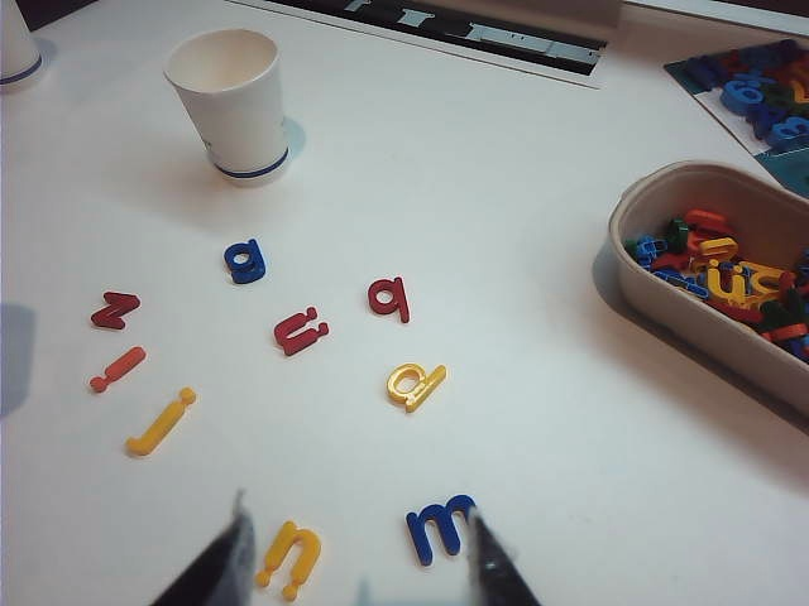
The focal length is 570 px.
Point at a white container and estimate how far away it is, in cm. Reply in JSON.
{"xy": [223, 72], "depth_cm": 40.5}
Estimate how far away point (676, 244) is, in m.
0.35
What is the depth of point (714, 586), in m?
0.25
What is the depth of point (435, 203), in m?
0.40
